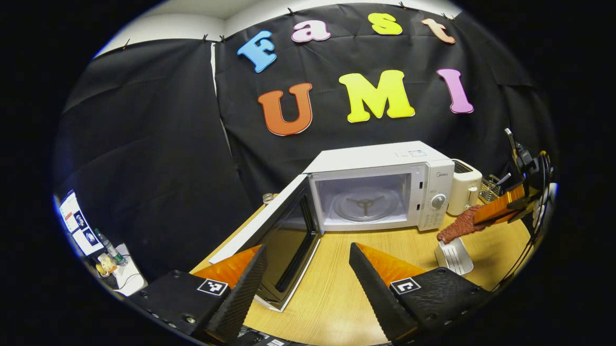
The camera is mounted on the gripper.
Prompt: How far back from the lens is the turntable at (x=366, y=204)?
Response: Approximately 557 millimeters.

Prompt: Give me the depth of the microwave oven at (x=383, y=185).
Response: The camera is 618 millimeters from the microwave oven at (x=383, y=185).

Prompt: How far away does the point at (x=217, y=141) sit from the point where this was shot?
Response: Somewhere near 865 millimeters.

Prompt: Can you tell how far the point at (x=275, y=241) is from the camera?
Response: It's about 297 millimeters away.

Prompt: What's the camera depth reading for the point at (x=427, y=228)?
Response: Close to 386 millimeters.

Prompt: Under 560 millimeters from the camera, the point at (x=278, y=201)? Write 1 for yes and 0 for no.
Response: 1

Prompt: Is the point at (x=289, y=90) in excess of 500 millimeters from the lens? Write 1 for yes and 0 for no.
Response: 1

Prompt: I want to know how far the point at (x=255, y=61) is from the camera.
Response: It's roughly 757 millimeters from the lens.

